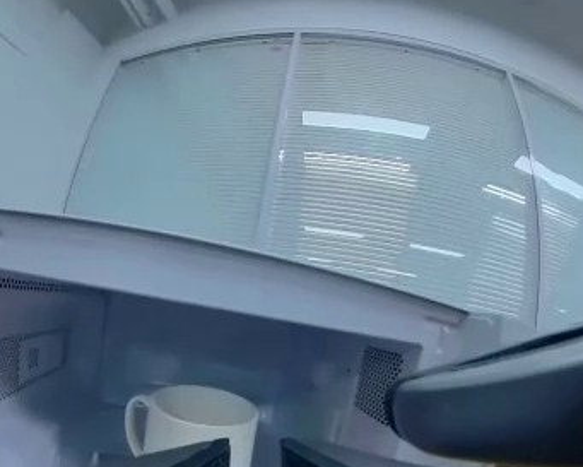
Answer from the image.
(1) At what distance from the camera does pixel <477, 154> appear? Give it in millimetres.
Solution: about 1063 millimeters
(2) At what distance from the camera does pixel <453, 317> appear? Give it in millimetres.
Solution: about 176 millimeters
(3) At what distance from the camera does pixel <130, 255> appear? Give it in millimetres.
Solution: about 113 millimeters
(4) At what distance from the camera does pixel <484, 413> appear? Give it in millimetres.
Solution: about 56 millimeters
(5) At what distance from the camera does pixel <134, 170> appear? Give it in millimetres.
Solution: about 1188 millimeters
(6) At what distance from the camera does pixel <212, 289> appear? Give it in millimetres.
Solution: about 123 millimeters
